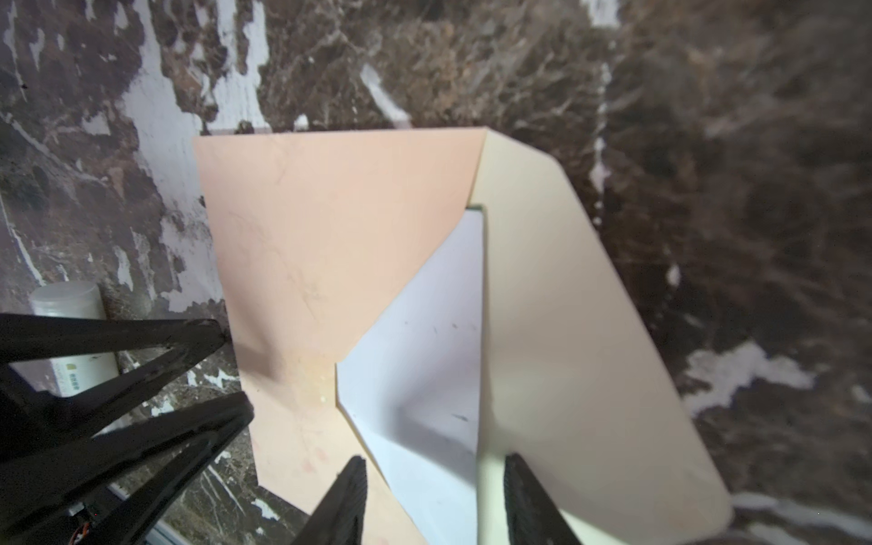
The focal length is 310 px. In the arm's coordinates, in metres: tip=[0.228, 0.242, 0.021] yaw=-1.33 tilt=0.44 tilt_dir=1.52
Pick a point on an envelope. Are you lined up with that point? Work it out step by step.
Envelope: at (334, 210)
Spot straight below the gripper: (439, 430)
Offset right in the picture: about -0.039 m
Offset up in the picture: about 0.064 m
Picture right, in the arm's axes = (cos(yaw), sin(yaw)) = (cos(-1.33), sin(-1.33)) = (0.238, -0.971)
Picture up, in the arm's axes = (-sin(yaw), cos(yaw)) = (0.971, 0.238)
Move = offset right * picture right + offset up * picture up = -0.039 * (0.238, -0.971) + 0.064 * (0.971, 0.238) = (0.053, 0.053) m
New position = tip + move = (0.228, 0.242) + (0.053, 0.053) = (0.281, 0.295) m
Distance to move = sqrt(0.053^2 + 0.053^2) = 0.075 m
Lined up (within 0.02 m)? 0.075 >= 0.02, so no
